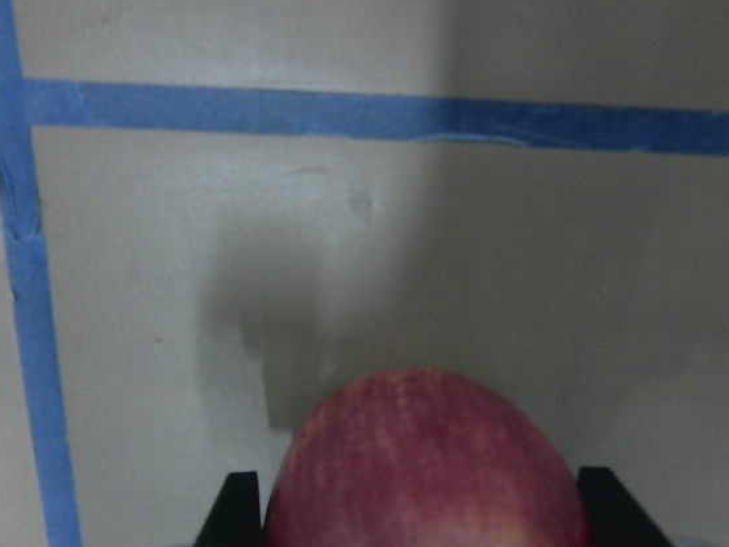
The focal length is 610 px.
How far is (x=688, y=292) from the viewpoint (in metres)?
0.153

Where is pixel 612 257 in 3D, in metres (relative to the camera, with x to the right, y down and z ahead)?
(0.061, -0.004, 0.150)

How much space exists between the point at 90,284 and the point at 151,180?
0.106 ft

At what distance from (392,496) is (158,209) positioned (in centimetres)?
8.5

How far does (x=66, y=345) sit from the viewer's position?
0.522 ft

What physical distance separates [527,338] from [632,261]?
0.106 feet

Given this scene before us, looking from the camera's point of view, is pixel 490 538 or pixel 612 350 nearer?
pixel 490 538

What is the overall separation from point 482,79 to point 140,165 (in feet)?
0.267

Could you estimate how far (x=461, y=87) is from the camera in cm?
13.7

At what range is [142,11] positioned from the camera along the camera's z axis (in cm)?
13.2

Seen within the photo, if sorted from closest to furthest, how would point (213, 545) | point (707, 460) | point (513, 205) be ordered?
point (213, 545), point (513, 205), point (707, 460)

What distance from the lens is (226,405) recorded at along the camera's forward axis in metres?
0.165

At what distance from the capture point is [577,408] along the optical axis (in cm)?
16.5

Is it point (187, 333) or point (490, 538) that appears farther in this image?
point (187, 333)

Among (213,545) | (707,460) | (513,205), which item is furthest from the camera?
(707,460)

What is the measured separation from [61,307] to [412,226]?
0.091 meters

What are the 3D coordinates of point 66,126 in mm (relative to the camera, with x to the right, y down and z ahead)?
(-69, -34, 141)

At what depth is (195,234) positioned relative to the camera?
14.9 centimetres

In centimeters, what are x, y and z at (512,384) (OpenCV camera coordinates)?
(3.9, 3.0, 16.2)

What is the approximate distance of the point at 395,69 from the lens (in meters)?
0.136

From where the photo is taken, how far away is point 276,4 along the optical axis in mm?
132

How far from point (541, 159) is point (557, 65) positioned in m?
0.021

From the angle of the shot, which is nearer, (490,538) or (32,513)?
(490,538)
